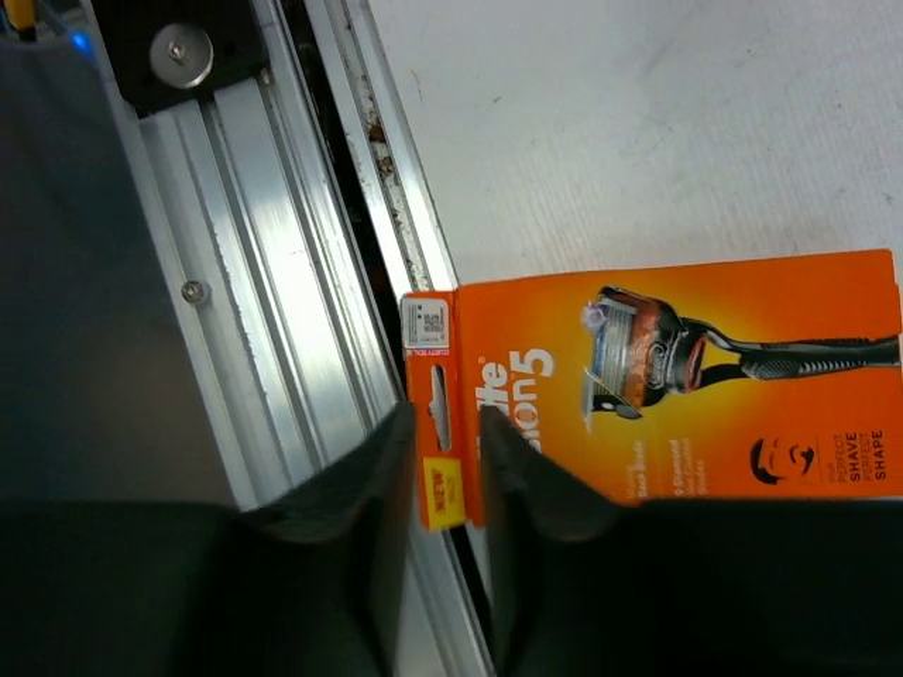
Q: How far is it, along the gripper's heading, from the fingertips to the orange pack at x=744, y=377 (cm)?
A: 4.8 cm
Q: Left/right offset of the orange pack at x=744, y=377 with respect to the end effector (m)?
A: 0.121 m right
